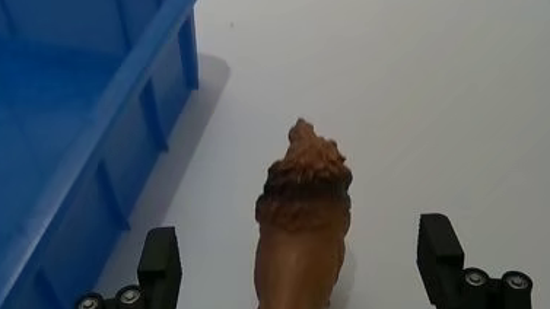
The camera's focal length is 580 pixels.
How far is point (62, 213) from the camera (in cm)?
18.5
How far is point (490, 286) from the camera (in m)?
0.148
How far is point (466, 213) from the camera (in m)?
0.269
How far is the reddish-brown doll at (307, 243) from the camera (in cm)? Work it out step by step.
True size ≈ 3.0 cm
Endpoints: (258, 238), (345, 247)
Size in pixels = √((345 − 258)² + (247 − 238)²) = 87 px
Distance from the camera = focal length × true size / size in pixels = 580 × 3.0 / 87 = 20.0 cm
